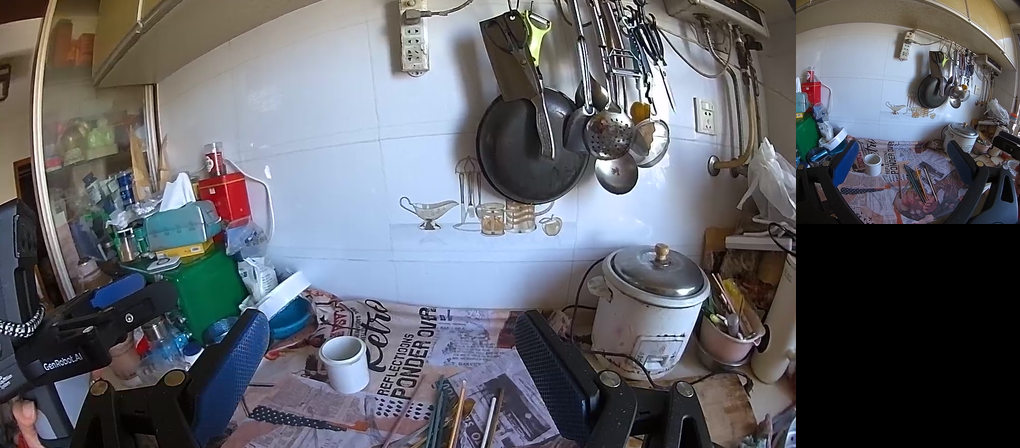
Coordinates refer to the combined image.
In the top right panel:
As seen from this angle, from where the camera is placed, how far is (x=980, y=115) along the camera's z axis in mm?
947

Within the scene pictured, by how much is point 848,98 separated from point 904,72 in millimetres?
383

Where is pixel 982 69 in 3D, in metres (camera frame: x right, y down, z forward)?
(0.716, -0.404, 0.773)

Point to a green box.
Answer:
(799, 134)

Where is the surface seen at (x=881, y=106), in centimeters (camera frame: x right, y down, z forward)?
(-16.9, -3.5, 65.5)

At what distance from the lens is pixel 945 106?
0.784 metres

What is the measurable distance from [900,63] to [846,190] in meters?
0.748

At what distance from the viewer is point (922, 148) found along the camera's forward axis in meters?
0.781

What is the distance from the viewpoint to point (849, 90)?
572 mm

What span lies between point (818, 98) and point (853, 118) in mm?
281

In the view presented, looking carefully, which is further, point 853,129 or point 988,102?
point 988,102

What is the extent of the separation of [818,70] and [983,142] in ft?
4.325

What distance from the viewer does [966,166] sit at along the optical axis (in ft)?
0.230

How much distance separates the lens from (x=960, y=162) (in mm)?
81

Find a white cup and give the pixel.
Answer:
(872, 164)

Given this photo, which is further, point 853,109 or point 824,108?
point 853,109

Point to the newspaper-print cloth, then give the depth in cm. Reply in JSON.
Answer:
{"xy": [875, 198], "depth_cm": 32.6}

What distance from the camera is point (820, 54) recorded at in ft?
1.428

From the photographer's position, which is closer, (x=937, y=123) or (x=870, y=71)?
(x=870, y=71)

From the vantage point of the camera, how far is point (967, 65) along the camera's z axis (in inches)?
24.92
